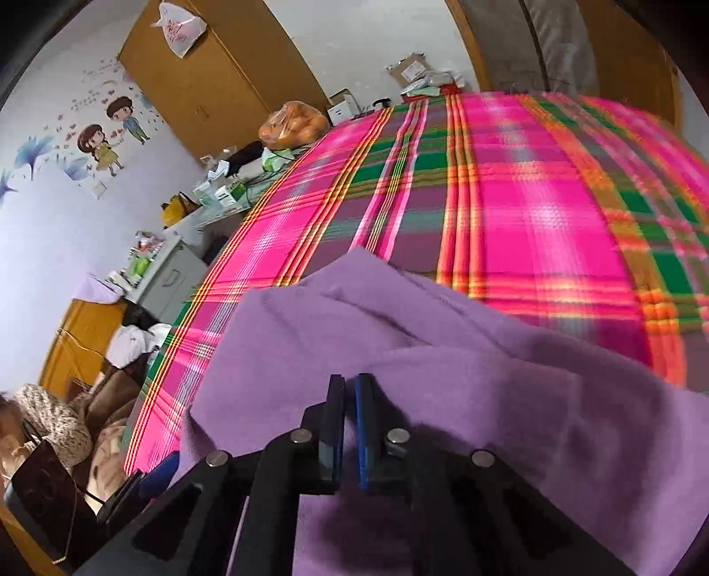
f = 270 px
the spot at pixel (x=407, y=381) z distance from camera ... 4.2 inches
the spot at pixel (x=321, y=312) distance from lens ... 5.9 inches
straight-line distance the spot at pixel (x=321, y=312) to the spot at pixel (x=407, y=381) ... 2.5 inches
